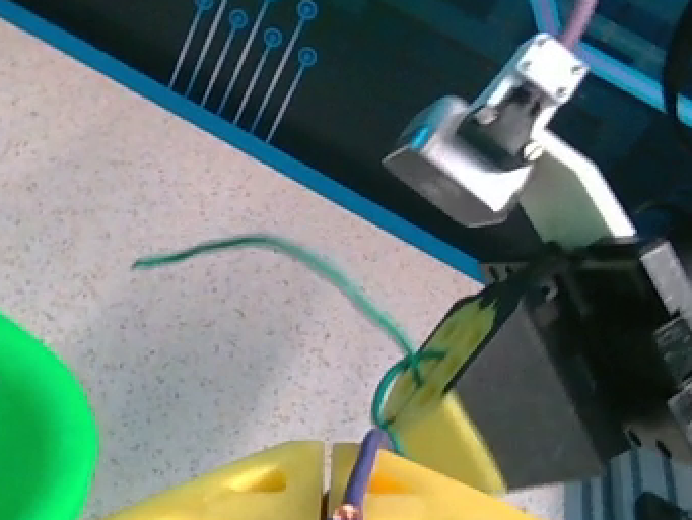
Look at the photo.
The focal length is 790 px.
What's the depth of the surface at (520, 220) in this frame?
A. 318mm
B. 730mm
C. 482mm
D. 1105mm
B
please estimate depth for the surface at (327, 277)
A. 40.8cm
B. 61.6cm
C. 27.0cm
B
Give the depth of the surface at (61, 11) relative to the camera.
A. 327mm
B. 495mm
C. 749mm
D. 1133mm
C
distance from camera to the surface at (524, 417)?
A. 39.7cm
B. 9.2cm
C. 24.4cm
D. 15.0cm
C
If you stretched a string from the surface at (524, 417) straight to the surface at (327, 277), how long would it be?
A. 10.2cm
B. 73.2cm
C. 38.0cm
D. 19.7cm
C
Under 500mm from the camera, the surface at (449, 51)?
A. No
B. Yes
A
